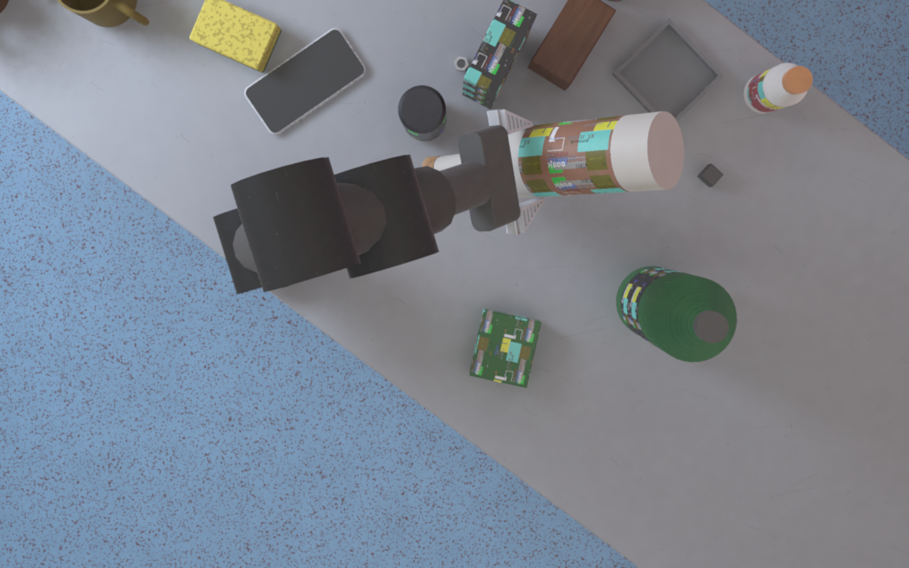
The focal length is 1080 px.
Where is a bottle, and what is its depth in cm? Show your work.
Location: (677, 312)
Edge pixels: (666, 352), (685, 273)
Size in the image = √((685 - 666)² + (352 - 273)²) = 81 px
Real size ≈ 8.3 cm
Depth = focal length × real size / size in the image = 1080 × 8.3 / 81 = 110.7 cm
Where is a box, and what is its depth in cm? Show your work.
Location: (505, 348)
Edge pixels: (497, 381), (512, 313)
Size in the image = √((512 - 497)² + (381 - 313)²) = 70 px
Real size ≈ 8.5 cm
Depth = focal length × real size / size in the image = 1080 × 8.5 / 70 = 131.1 cm
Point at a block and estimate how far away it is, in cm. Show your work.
Location: (571, 40)
Edge pixels: (552, 27), (590, 50)
Size in the image = √((590 - 552)² + (50 - 27)²) = 44 px
Real size ≈ 5.3 cm
Depth = focal length × real size / size in the image = 1080 × 5.3 / 44 = 130.1 cm
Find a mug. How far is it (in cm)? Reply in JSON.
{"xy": [106, 11], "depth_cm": 123.8}
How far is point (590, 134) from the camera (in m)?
1.065
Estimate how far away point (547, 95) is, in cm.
131.5
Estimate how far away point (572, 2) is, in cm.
124.5
